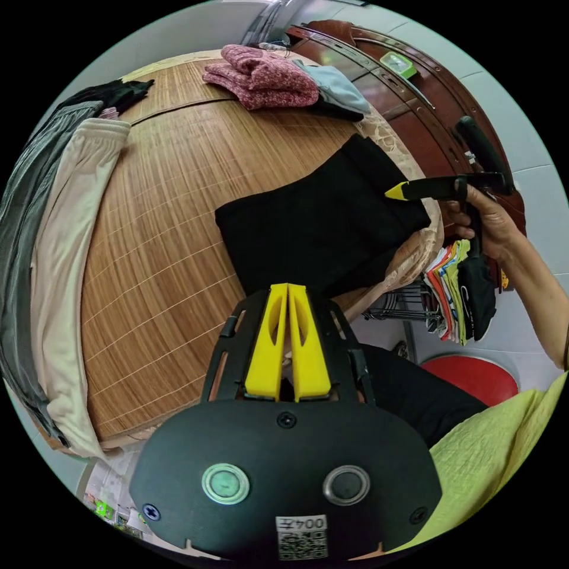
- Estimate how far from the lens pixel (148, 200) is. Roughly is fine.
- Looking through the camera, pixel (148, 200) is about 9 in away.
- Pixel (227, 153) and pixel (390, 320): which is further from the camera?
- Measured from the camera, the farther of pixel (227, 153) and pixel (390, 320) is pixel (390, 320).
- Work out how far pixel (194, 169) is from pixel (390, 320). Roughly is fine.
- A straight line from pixel (194, 169) to pixel (390, 320) would be 58 in long.
